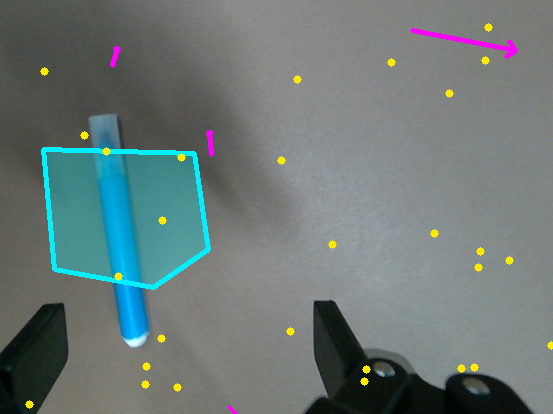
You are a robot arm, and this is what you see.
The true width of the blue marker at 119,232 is 0.015 m.
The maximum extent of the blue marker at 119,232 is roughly 0.131 m.
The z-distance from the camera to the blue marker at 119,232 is 0.231 m.
